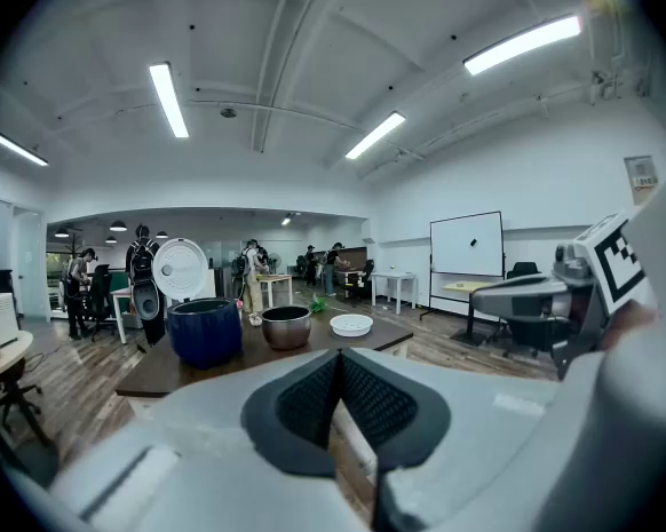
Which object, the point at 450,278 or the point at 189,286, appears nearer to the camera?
the point at 189,286

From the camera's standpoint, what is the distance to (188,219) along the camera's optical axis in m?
4.670

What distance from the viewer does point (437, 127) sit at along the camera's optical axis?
6.676ft

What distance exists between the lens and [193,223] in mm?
4765

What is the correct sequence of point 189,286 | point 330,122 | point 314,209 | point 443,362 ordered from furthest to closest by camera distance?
point 314,209
point 330,122
point 443,362
point 189,286

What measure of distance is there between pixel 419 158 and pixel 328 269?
10.898ft

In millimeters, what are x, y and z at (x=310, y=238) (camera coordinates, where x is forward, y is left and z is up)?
(6338, 829, 1019)

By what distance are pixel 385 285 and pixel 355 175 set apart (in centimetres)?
284.8

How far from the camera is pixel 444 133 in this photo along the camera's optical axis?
196.8 centimetres

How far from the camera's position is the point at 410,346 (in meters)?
1.918

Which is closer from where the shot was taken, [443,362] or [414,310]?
[443,362]

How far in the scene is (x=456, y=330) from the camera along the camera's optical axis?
7.064ft

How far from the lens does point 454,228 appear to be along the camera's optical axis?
2.361 meters

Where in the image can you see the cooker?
(205, 331)

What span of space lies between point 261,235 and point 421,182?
5.066m

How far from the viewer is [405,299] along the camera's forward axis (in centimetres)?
358.7

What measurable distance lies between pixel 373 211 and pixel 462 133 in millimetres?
2619

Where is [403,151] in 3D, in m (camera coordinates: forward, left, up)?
(2.513, -1.204, 1.969)
